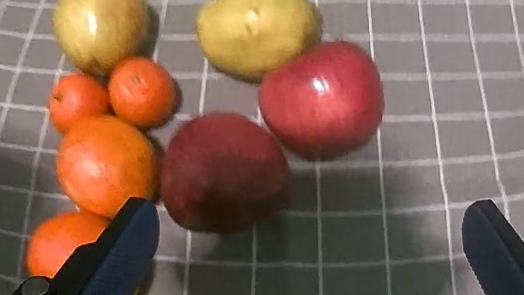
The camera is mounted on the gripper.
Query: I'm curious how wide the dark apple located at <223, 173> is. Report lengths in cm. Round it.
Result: 7 cm.
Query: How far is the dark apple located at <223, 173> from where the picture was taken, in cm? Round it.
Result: 19 cm.
